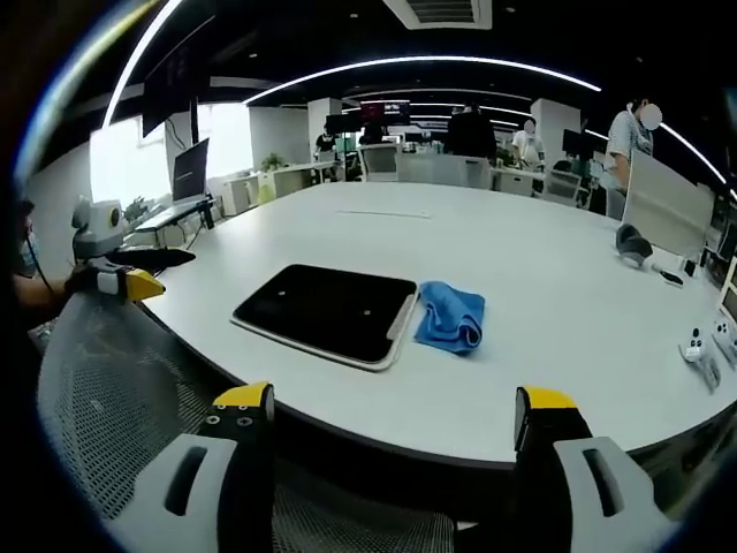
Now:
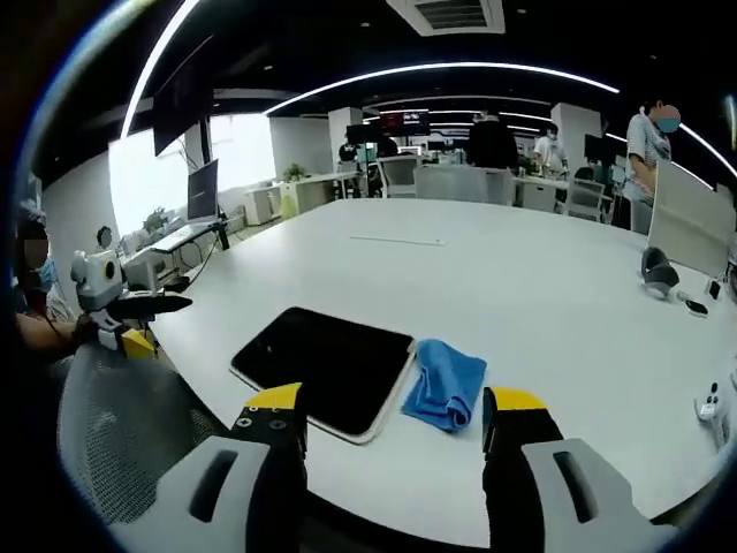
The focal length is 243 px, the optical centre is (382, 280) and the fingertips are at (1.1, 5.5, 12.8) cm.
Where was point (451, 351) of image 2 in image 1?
[453, 290]
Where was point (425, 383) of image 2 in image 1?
[433, 315]
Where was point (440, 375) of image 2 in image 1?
[447, 307]
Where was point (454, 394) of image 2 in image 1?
[463, 315]
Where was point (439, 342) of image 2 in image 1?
[440, 283]
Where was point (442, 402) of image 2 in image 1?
[452, 329]
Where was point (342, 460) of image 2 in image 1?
[362, 388]
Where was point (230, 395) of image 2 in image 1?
[231, 344]
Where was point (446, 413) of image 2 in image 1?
[457, 336]
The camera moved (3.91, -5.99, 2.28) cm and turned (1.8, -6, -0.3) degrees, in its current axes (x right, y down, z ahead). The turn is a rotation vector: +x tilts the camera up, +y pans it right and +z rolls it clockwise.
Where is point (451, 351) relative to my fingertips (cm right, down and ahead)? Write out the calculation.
Same point in image 1: (453, 290)
Lens distortion: too large to triangulate
Estimated depth ~ 25.4 cm
Right of the camera ~ 7.8 cm
Down from the camera ~ 8.0 cm
From the fingertips = (right, down, depth) - fingertips = (7.8, 8.0, 25.4) - (1.1, 5.5, 12.8) = (6.7, 2.5, 12.6) cm
Between the fingers? no
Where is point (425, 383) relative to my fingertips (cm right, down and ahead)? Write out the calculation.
Same point in image 1: (433, 315)
Lens distortion: too large to triangulate
Estimated depth ~ 23.5 cm
Right of the camera ~ 4.5 cm
Down from the camera ~ 10.7 cm
From the fingertips = (right, down, depth) - fingertips = (4.5, 10.7, 23.5) - (1.1, 5.5, 12.8) = (3.4, 5.2, 10.7) cm
Between the fingers? no
